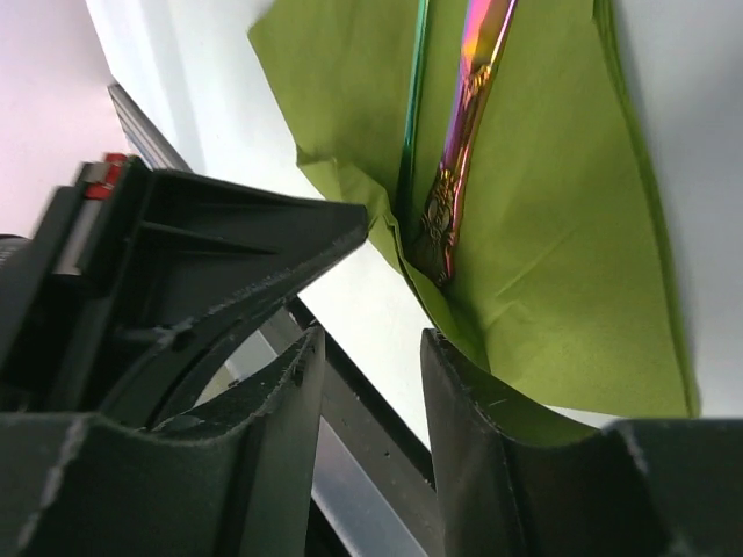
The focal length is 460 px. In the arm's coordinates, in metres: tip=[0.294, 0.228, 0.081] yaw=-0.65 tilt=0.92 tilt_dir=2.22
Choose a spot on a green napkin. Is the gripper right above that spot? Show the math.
Green napkin: at (558, 302)
Where the gripper would land: (499, 261)
Offset right in the image ≈ 0.028 m
Offset up in the image ≈ -0.002 m
Image right, in the arm's axes = (cos(yaw), sin(yaw)) = (cos(-0.65), sin(-0.65)) = (0.796, -0.605)
Image up, in the arm's axes = (-sin(yaw), cos(yaw)) = (0.605, 0.796)
Move = offset right · image right + offset up · image up = 0.028 · (0.796, -0.605) + (-0.002) · (0.605, 0.796) = (0.021, -0.019) m
New position = tip + move = (0.294, 0.228) + (0.021, -0.019) = (0.315, 0.209) m
Length of the move = √(0.021² + (-0.019)²) = 0.028 m
Lined up (within 0.02 m)? 0.028 ≥ 0.02, so no
